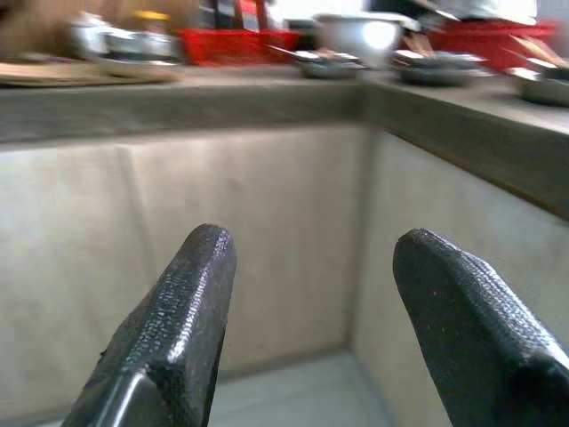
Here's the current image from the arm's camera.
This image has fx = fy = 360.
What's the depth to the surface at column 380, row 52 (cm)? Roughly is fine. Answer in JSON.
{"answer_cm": 88}
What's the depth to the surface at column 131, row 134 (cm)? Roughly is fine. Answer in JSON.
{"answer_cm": 63}
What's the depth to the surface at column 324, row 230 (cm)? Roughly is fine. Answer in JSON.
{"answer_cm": 85}
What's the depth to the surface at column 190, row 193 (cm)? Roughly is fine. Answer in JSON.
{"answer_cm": 71}
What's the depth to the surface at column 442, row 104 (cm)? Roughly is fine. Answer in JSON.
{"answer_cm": 55}
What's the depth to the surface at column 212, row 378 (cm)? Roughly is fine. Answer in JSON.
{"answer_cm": 7}
